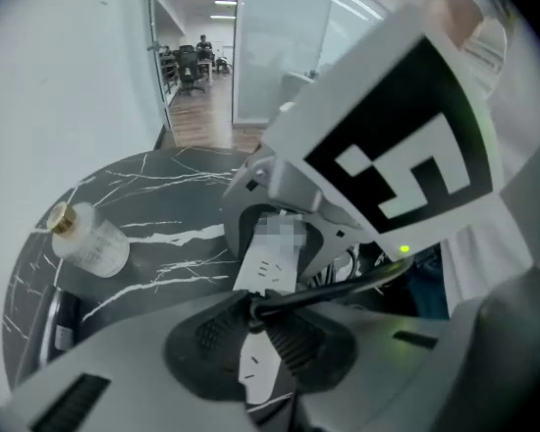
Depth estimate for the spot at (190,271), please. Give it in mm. 149 mm, roughly.
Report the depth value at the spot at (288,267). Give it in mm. 147 mm or so.
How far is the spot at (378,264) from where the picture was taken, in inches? Maybe 8.3 in.
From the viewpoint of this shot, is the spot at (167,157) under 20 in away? Yes
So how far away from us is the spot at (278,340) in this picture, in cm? I'd say 7.0 cm.
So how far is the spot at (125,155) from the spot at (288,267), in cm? About 114.4 cm apart.
